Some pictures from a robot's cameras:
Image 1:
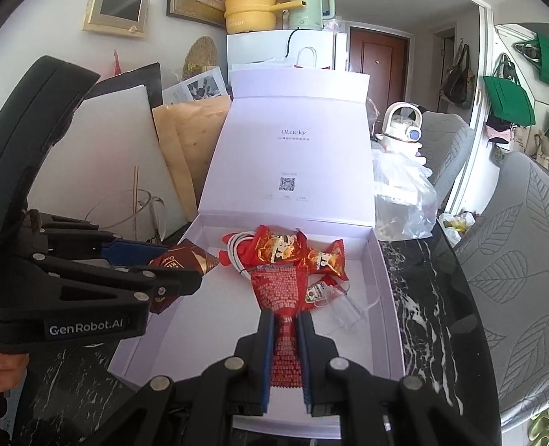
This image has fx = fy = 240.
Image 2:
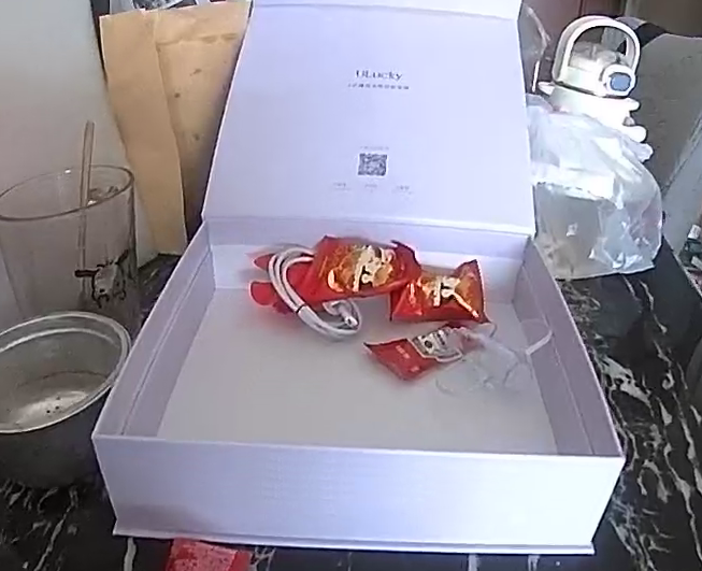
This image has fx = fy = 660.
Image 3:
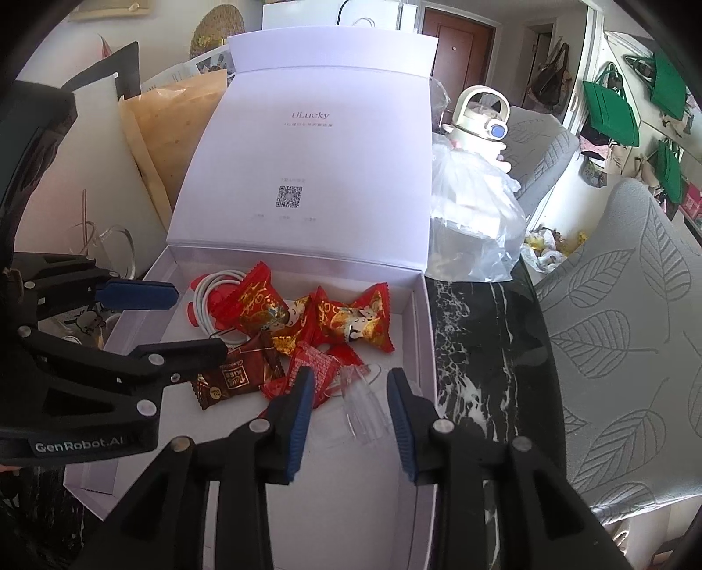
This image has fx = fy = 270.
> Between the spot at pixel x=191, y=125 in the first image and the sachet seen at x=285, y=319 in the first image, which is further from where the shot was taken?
spot at pixel x=191, y=125 in the first image
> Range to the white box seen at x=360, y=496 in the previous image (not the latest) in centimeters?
25.7
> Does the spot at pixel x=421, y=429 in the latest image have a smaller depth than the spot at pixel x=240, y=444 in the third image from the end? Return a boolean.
true
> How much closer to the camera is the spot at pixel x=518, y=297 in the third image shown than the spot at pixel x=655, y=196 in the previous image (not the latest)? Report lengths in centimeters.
21.3
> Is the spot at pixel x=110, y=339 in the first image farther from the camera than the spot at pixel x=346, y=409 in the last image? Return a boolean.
false
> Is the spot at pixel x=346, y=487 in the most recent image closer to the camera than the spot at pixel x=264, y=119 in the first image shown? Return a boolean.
true
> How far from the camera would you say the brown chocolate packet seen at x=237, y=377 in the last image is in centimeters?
17.1
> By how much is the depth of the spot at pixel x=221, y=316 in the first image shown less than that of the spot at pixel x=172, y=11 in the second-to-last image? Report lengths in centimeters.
23.4
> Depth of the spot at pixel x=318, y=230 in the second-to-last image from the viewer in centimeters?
44.2
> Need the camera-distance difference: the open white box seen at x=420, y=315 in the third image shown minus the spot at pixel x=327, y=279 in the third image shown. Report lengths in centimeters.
-2.8
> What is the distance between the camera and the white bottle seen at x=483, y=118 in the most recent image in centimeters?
28.5
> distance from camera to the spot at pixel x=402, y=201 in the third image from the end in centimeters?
28.0
